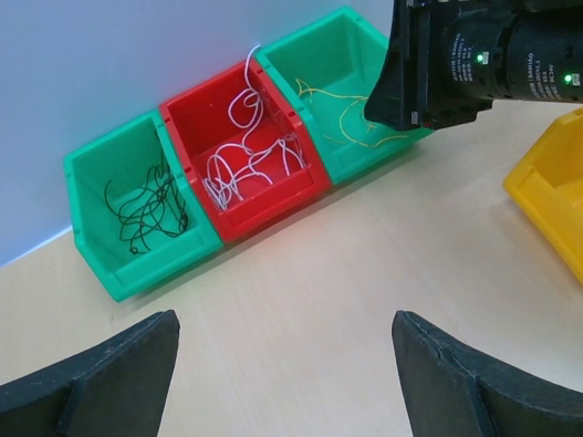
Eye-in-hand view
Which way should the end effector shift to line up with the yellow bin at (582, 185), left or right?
right
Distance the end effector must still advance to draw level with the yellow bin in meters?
approximately 0.214 m
